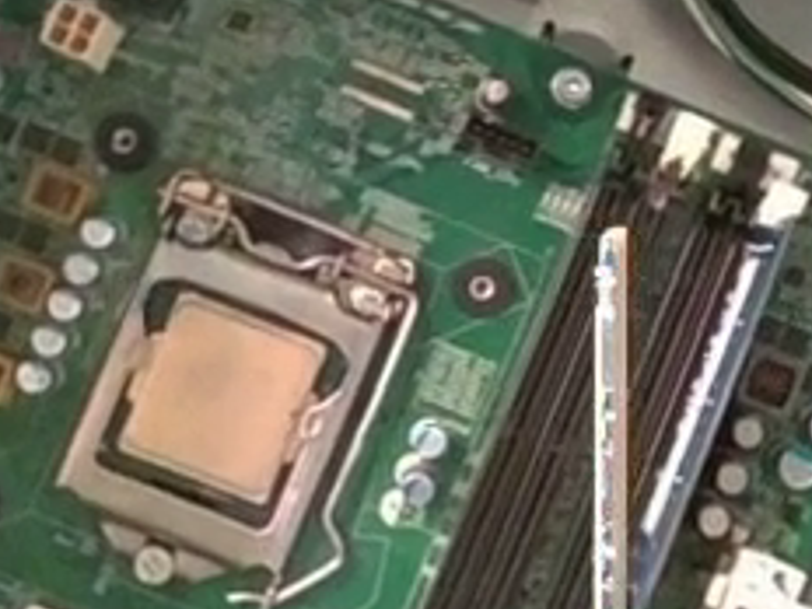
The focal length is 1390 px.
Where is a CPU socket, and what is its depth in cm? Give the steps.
Position in the image: (267, 323)
Edge pixels: (175, 557), (304, 217)
Span in the image = sqrt((304 - 175)^2 + (557 - 217)^2) = 364 px
Actual span: about 6.9 cm
Distance = focal length * actual span / span in the image = 1390 * 6.9 / 364 = 26.3 cm
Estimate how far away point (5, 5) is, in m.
0.272
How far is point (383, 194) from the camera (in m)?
0.274
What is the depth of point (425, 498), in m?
0.261
